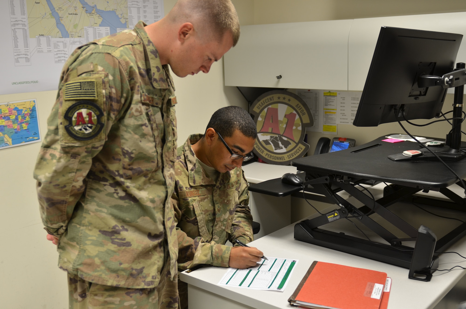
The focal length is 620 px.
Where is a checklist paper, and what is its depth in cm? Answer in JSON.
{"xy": [261, 275], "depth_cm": 180.2}
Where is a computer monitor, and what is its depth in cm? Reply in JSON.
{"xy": [406, 74], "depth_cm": 191.5}
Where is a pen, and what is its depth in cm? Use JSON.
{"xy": [248, 246], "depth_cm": 193.7}
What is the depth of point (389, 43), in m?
1.820
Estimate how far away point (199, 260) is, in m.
1.857
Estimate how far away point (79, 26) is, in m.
2.414
